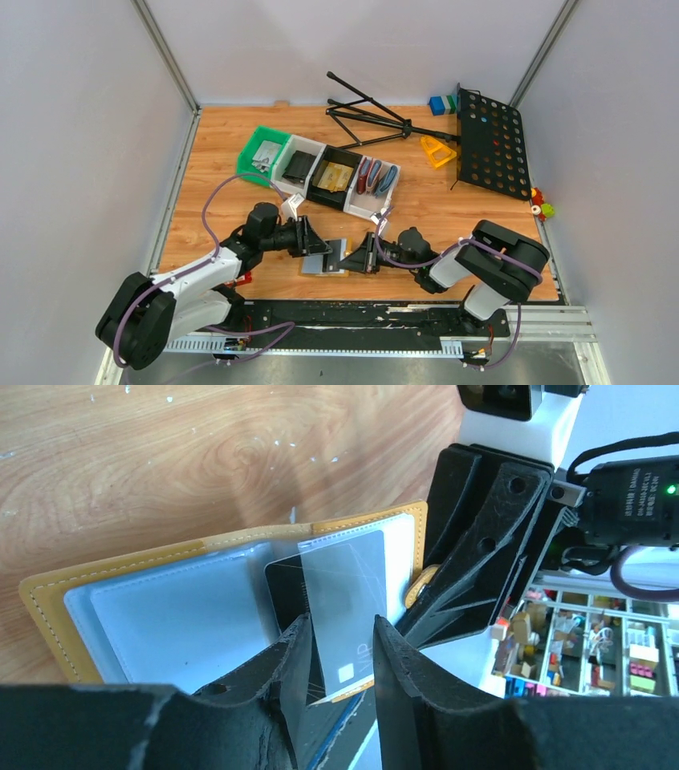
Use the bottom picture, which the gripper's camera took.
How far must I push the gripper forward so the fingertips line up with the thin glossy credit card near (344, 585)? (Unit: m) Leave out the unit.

0.015

